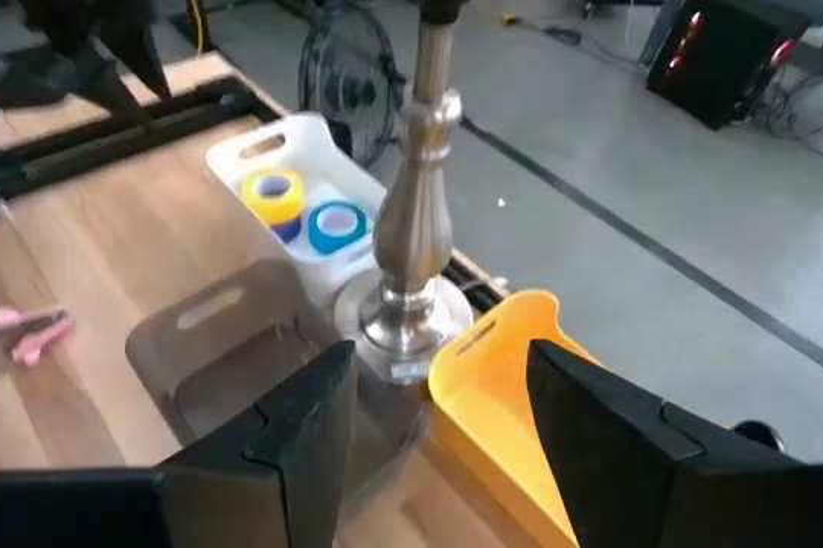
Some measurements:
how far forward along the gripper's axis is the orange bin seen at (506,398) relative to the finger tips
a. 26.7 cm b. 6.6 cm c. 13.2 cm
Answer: a
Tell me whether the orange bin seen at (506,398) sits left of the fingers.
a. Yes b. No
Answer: b
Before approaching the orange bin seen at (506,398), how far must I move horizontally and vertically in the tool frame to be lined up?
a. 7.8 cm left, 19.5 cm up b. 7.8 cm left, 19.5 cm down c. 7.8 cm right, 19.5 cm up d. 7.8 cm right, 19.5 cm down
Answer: d
